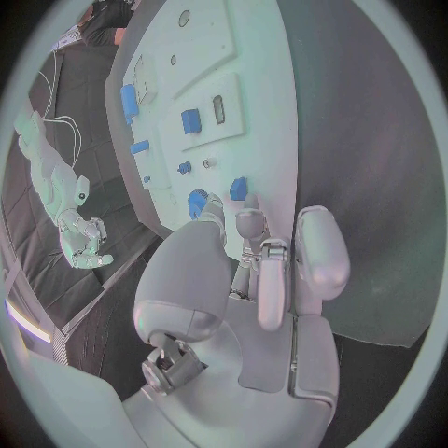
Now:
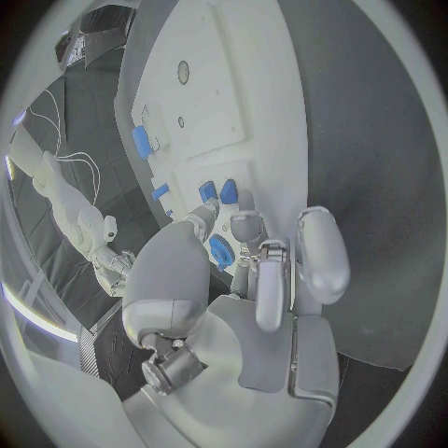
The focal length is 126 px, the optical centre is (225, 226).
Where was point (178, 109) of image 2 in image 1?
[173, 49]
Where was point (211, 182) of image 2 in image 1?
[195, 109]
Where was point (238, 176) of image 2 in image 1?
[225, 90]
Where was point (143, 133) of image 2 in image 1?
[131, 91]
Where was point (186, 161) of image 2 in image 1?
[171, 103]
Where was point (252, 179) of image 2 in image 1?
[239, 90]
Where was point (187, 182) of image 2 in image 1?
[169, 129]
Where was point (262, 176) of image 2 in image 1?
[249, 87]
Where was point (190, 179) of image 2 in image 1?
[173, 123]
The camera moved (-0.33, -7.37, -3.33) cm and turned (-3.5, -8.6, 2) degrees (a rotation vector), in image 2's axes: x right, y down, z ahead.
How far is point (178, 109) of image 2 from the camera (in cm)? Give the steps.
Match in image 1: (173, 49)
Lens distortion: too large to triangulate
Depth by eye: about 12.8 cm
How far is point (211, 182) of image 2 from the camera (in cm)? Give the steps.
Match in image 1: (195, 109)
Lens distortion: too large to triangulate
Depth by eye: about 15.4 cm
